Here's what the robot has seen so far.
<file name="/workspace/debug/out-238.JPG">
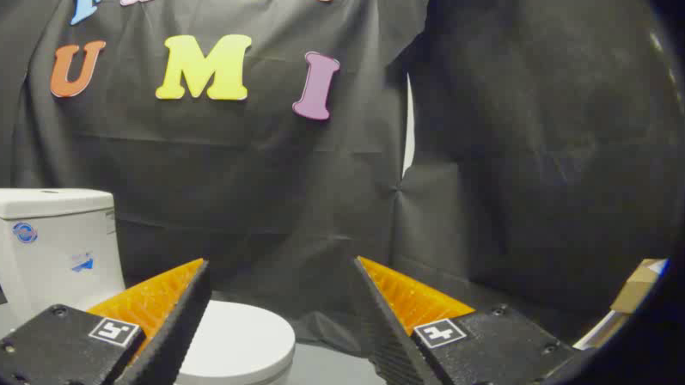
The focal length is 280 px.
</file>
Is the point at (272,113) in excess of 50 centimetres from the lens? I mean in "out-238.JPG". yes
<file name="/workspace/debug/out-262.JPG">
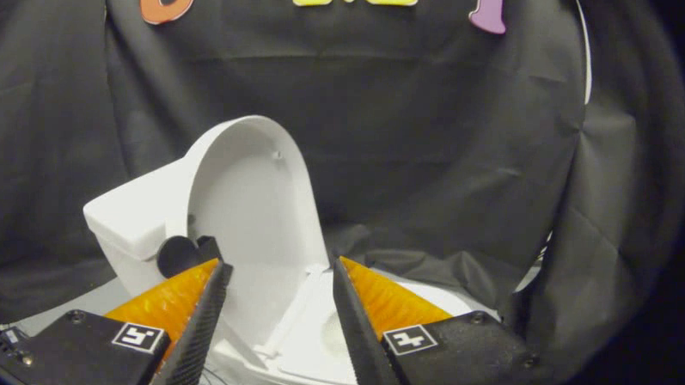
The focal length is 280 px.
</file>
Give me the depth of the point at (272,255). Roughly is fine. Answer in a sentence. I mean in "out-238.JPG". The photo places the point at (272,255) at a depth of 117 centimetres.
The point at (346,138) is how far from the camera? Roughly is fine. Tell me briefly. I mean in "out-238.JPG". The point at (346,138) is at a depth of 110 centimetres.
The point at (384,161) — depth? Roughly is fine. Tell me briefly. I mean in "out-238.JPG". The depth of the point at (384,161) is 103 centimetres.
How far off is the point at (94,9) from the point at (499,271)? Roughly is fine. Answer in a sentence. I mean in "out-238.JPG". Measured point to point, the point at (499,271) and the point at (94,9) are 204 centimetres apart.
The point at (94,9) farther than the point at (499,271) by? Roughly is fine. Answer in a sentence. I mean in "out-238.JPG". With the point at (499,271) set to zero depth, the point at (94,9) sits at 10 centimetres.
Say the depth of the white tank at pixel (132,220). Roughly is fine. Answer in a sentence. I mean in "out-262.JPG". The photo places the white tank at pixel (132,220) at a depth of 21 centimetres.
